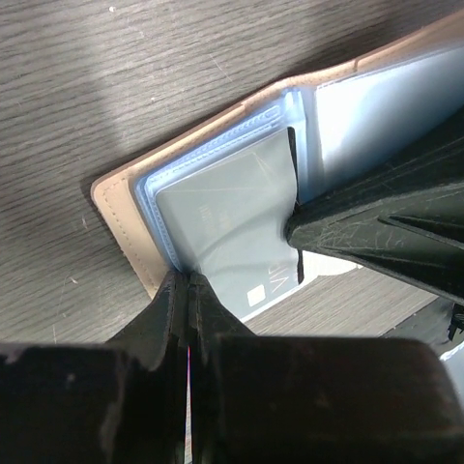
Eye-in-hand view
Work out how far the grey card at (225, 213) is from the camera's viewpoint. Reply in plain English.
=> 14.1 cm, roughly.
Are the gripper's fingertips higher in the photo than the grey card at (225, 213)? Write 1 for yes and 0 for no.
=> 0.
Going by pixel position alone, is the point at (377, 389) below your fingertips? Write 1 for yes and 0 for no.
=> 1.
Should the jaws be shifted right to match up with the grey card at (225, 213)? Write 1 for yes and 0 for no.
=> 1
